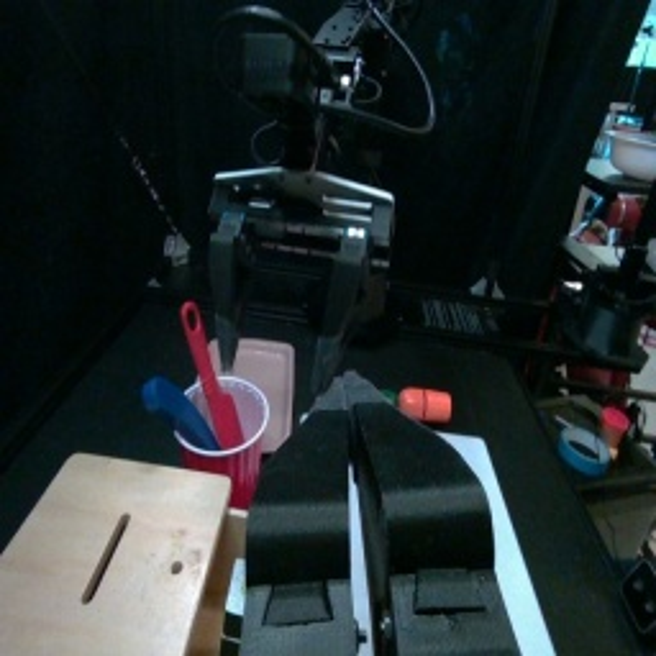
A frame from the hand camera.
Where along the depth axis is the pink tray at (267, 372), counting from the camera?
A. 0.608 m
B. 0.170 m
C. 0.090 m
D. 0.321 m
A
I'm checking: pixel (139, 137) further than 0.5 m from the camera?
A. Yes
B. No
A
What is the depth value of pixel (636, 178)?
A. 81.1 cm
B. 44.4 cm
A
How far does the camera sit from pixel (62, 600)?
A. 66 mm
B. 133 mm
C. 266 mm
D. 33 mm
C
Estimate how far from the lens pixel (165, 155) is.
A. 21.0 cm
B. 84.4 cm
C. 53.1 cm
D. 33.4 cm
B
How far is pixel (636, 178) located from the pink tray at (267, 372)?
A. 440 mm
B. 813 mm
B
